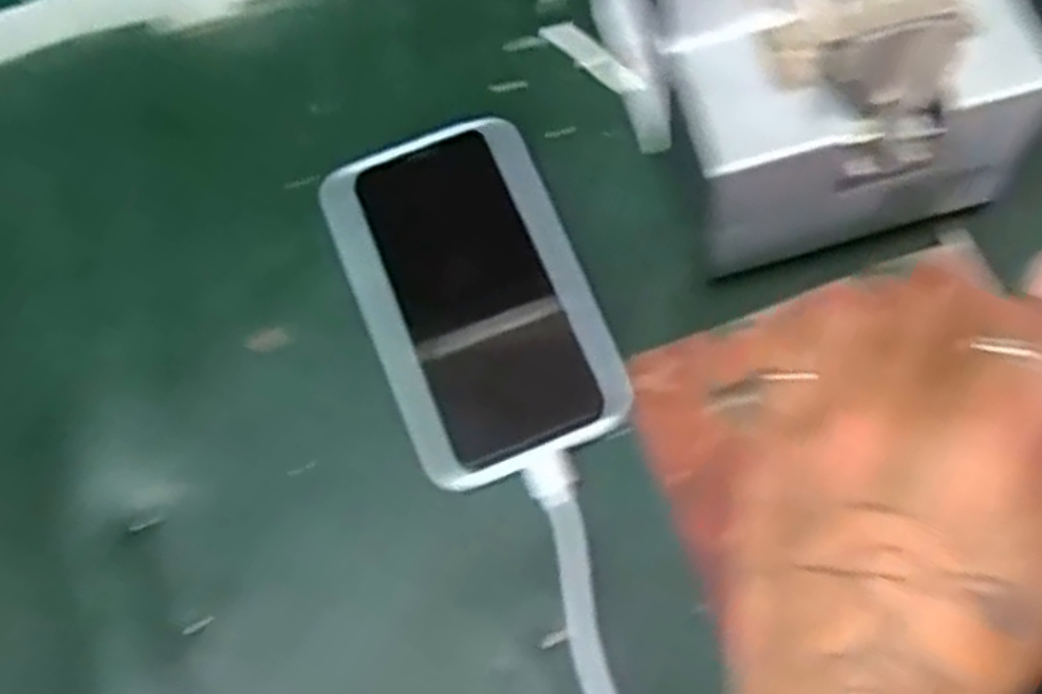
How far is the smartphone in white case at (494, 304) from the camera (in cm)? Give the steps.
Edges: (391, 148), (521, 472)
Real size ~ 13.7 cm
Size in pixels = sqrt((521 - 391)**2 + (472 - 148)**2) = 349 px
Focal length ~ 1020 px
Distance = focal length * real size / size in pixels = 1020 * 13.7 / 349 = 40.0 cm
